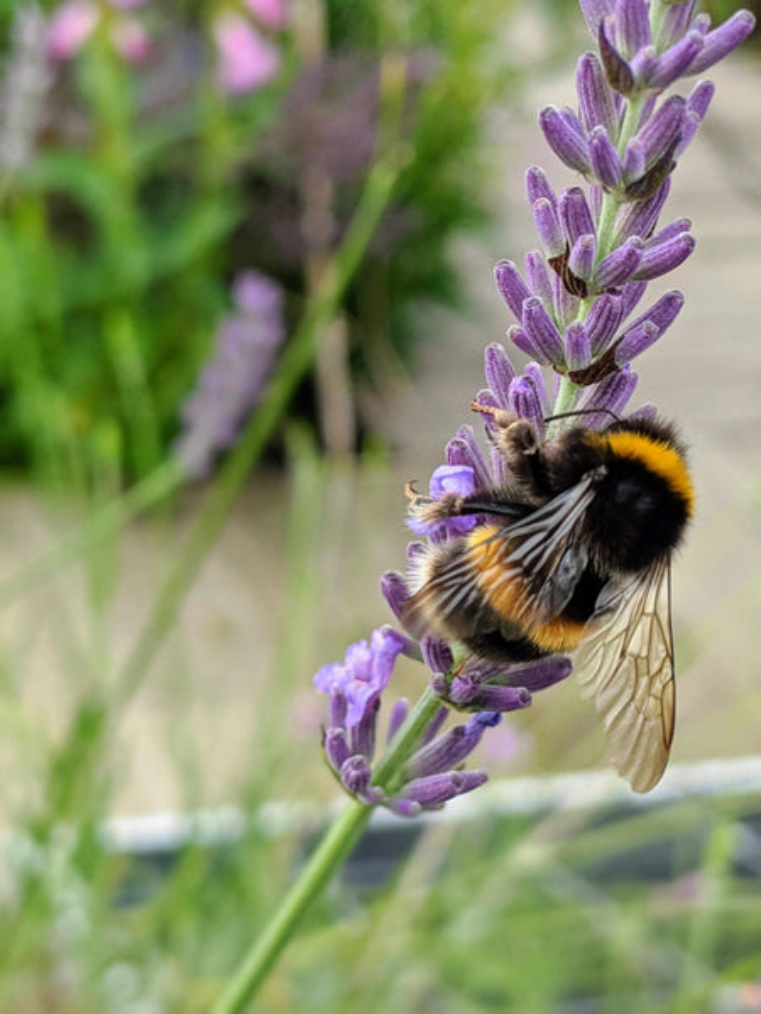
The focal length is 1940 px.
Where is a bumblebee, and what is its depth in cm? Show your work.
Location: (572, 572)
Edges: (525, 419), (640, 791)
Apparent span = sqrt((640 - 525)^2 + (791 - 419)^2) = 389 px
Real span ≈ 2.5 cm
Depth = focal length * real span / apparent span = 1940 * 2.5 / 389 = 12.5 cm
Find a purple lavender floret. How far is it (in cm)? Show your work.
Location: (361, 732)
Edges: (328, 666), (455, 795)
Apparent span = sqrt((455 - 328)^2 + (795 - 666)^2) = 181 px
Real span ≈ 1.1 cm
Depth = focal length * real span / apparent span = 1940 * 1.1 / 181 = 11.8 cm
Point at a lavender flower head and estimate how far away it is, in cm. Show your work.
Location: (232, 374)
Edges: (190, 477), (271, 279)
Apparent span = sqrt((271 - 190)^2 + (477 - 279)^2) = 214 px
Real span ≈ 3.1 cm
Depth = focal length * real span / apparent span = 1940 * 3.1 / 214 = 28.1 cm
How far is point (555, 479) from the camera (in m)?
0.122
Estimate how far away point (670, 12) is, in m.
0.102
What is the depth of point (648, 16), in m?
0.102
